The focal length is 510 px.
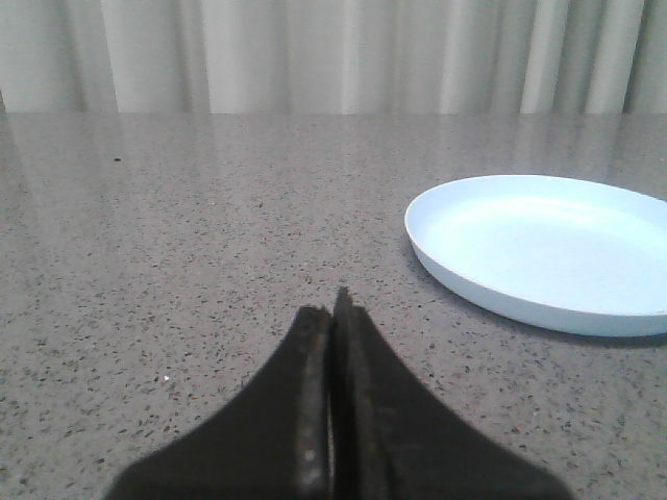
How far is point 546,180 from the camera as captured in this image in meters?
0.386

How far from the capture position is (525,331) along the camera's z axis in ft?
0.823

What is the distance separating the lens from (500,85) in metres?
0.689

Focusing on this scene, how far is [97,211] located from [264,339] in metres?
0.215

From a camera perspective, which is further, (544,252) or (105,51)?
(105,51)

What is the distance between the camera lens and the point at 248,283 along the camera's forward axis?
11.51 inches

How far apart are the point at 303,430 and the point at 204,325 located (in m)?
0.203

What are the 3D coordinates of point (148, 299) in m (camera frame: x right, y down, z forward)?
(-0.101, 0.039, 0.279)

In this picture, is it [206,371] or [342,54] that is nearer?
[206,371]

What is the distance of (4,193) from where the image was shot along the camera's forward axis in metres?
0.430

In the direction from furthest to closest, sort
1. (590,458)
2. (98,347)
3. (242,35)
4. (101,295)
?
(242,35) > (101,295) > (98,347) > (590,458)

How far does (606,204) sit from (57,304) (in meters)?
0.357

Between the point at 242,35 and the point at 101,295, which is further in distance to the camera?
the point at 242,35

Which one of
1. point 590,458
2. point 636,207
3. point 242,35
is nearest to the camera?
point 590,458

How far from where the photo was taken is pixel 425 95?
0.692 meters

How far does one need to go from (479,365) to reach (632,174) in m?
0.321

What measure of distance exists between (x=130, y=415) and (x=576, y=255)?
26.4 centimetres

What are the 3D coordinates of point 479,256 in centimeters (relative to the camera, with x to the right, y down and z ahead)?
(9.1, 1.9, 31.9)

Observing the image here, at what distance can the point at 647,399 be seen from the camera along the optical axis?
8.26 inches

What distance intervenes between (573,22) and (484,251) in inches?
18.42

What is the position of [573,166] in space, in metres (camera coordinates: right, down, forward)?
(0.225, -0.057, 0.483)

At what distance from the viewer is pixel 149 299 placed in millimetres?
279

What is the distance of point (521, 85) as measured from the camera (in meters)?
0.681
